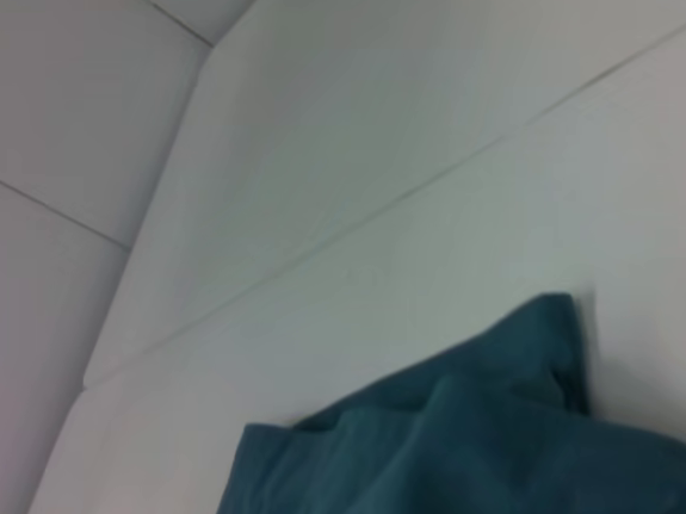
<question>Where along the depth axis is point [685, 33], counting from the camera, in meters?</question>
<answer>0.322 meters</answer>
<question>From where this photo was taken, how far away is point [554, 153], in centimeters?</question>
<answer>35.5 centimeters</answer>
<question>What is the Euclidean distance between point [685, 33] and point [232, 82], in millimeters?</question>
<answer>711 millimeters</answer>
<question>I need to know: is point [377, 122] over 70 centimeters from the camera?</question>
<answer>nope</answer>
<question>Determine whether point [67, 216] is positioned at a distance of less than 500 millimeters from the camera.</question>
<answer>nope</answer>
